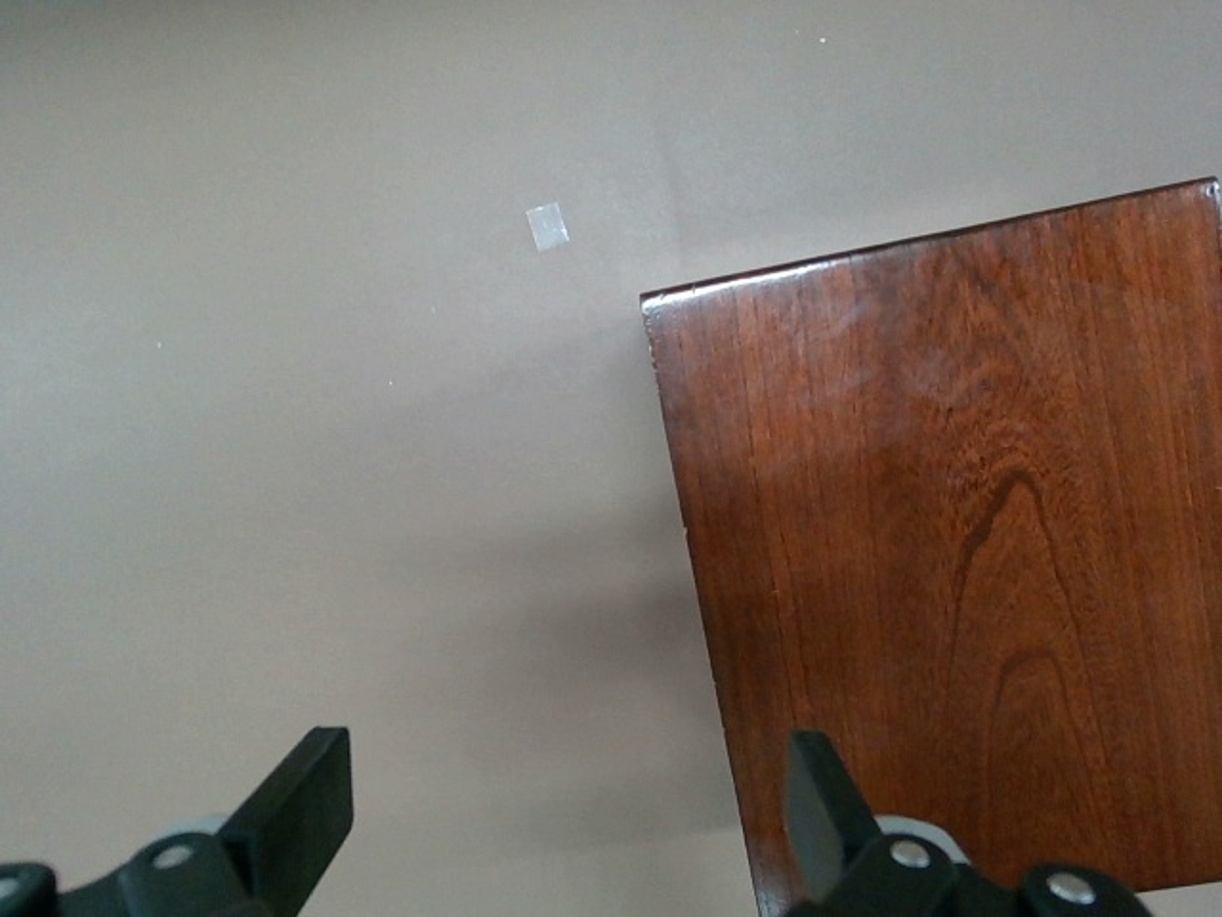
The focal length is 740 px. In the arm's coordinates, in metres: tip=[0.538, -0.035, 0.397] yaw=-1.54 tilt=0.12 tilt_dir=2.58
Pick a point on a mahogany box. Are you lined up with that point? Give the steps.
Mahogany box: pixel (955, 554)
Where the gripper would land: (638, 450)
Gap right in the image: about 0.159 m
Gap up in the image: about -0.017 m
Image right, in the arm's axes = (cos(yaw), sin(yaw)) = (cos(-1.54), sin(-1.54)) = (0.031, -1.000)
Image up, in the arm's axes = (-sin(yaw), cos(yaw)) = (1.000, 0.031)
Move = gap right * image right + gap up * image up = 0.159 * (0.031, -1.000) + (-0.017) * (1.000, 0.031) = (-0.012, -0.160) m
New position = tip + move = (0.538, -0.035) + (-0.012, -0.160) = (0.526, -0.195) m
Distance to move = sqrt((-0.012)^2 + (-0.160)^2) = 0.160 m
Lined up (within 0.02 m)? 0.160 >= 0.02, so no
